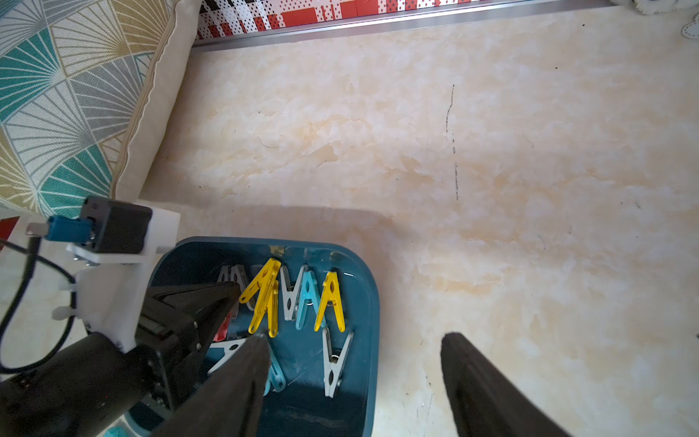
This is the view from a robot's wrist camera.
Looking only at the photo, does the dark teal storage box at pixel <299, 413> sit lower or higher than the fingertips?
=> In the photo, the dark teal storage box at pixel <299, 413> appears lower than the fingertips.
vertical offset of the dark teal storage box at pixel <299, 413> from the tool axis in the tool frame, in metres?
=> Go 0.178 metres down.
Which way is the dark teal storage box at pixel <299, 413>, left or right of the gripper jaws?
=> Left.
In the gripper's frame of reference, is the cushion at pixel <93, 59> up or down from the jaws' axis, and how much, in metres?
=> You'd move 0.113 metres up.
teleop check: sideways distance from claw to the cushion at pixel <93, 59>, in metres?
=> 0.307 metres left.
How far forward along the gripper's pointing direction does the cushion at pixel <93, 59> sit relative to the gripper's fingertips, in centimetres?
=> 26.9 centimetres ahead.
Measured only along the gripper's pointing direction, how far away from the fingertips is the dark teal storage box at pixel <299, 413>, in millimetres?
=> That'd be 69 millimetres.
